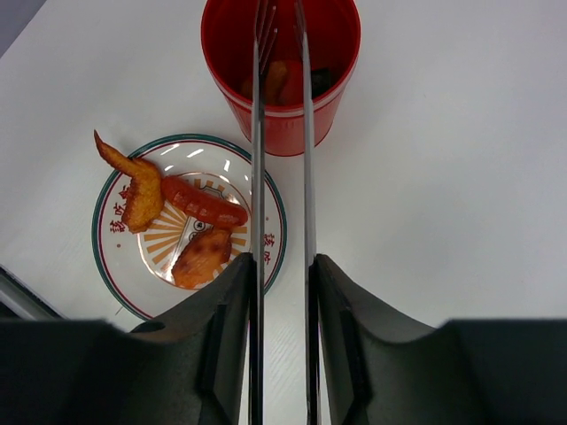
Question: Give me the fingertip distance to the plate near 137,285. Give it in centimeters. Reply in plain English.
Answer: approx 26.5 centimetres

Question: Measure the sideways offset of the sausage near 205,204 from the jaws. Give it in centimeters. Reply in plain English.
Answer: Roughly 7.9 centimetres left.

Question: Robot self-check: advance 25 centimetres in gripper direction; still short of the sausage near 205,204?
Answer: Nope.

